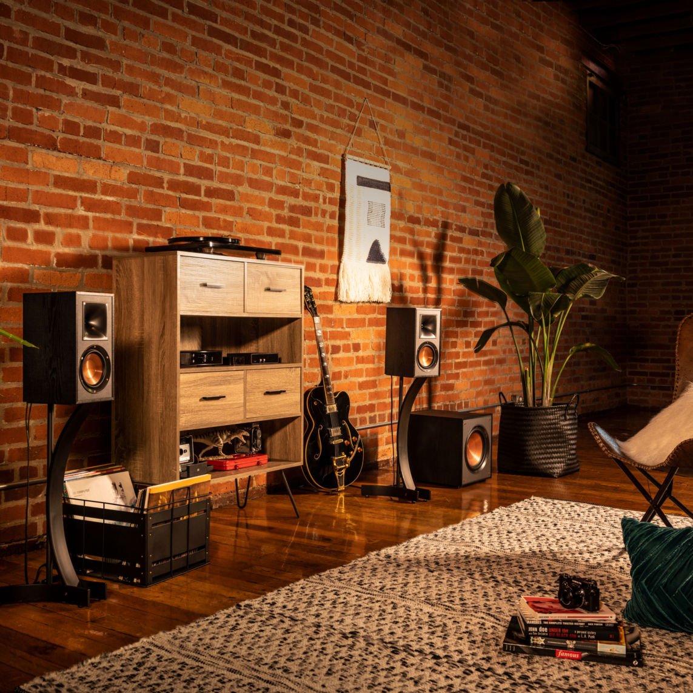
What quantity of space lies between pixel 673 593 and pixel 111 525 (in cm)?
182

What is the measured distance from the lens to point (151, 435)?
125 inches

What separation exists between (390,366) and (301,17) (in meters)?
1.98

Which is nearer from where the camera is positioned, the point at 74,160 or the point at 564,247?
the point at 74,160

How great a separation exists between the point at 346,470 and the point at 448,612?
2063 mm

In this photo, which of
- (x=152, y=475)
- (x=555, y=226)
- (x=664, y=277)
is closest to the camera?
(x=152, y=475)

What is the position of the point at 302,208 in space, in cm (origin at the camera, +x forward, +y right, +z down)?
(454, -24, -77)

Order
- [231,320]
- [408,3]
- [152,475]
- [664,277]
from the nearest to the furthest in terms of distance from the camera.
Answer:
[152,475]
[231,320]
[408,3]
[664,277]

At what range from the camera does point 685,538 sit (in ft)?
7.67

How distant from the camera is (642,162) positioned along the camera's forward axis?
9055 millimetres

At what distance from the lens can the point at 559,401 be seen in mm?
7469

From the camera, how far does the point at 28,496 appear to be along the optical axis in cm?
316

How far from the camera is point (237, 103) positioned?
4090 millimetres

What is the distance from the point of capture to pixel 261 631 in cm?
233

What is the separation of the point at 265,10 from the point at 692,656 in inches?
141

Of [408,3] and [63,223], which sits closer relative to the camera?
[63,223]

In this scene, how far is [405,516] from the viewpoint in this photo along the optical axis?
3.84 m

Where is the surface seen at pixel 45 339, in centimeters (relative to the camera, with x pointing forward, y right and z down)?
(259, -96, -2)

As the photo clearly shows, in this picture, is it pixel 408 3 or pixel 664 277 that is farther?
pixel 664 277

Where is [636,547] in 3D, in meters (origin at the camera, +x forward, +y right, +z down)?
(2.42, 0.86, 0.60)

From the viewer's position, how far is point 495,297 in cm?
541

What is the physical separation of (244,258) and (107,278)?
1.92 feet

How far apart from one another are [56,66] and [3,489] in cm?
166
